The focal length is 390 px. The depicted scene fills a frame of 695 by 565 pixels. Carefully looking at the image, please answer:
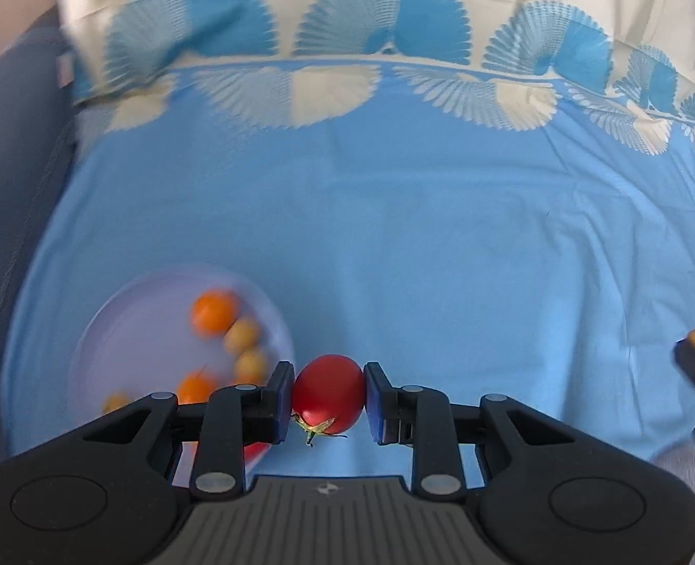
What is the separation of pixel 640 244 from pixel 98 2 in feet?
2.58

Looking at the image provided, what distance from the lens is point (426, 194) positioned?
0.40 m

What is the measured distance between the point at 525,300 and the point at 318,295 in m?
0.20

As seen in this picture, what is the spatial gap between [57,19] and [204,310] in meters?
0.59

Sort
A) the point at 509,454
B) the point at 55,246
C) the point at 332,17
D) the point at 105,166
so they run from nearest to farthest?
the point at 509,454 → the point at 55,246 → the point at 105,166 → the point at 332,17

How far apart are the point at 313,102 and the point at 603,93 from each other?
0.53m

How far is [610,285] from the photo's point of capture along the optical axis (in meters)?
0.36

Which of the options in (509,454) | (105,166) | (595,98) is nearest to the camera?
(509,454)

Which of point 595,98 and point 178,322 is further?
point 595,98

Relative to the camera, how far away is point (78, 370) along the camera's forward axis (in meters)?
0.27

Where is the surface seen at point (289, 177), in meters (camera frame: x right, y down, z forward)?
(-0.063, -0.115, 0.404)

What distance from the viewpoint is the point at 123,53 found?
0.40 m

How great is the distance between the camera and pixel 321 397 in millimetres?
127

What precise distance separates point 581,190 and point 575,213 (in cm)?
4.7

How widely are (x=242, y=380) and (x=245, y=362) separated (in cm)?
1.4

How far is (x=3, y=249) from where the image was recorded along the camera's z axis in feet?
0.94

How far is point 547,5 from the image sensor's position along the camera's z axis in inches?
16.96

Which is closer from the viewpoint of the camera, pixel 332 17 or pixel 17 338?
pixel 17 338

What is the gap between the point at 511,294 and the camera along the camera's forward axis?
353mm

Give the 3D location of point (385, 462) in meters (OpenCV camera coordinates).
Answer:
(0.031, 0.142, 0.278)

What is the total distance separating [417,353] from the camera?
0.32m

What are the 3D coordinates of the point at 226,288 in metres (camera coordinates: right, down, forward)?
(-0.104, 0.005, 0.318)

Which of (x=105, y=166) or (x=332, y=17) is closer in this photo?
(x=105, y=166)
